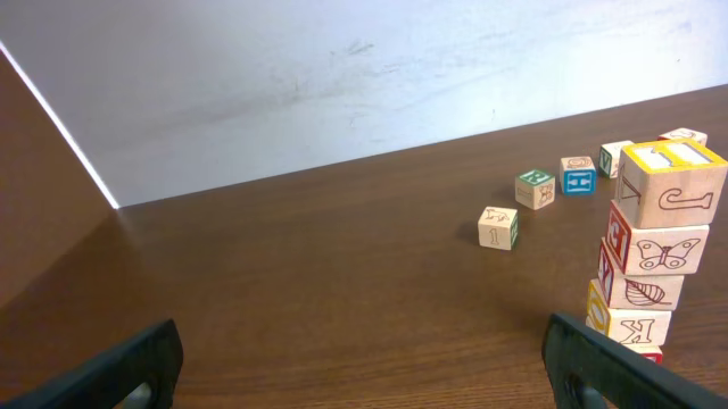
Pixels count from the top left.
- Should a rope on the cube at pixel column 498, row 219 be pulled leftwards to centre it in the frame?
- yes
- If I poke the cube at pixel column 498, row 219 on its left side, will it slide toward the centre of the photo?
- no
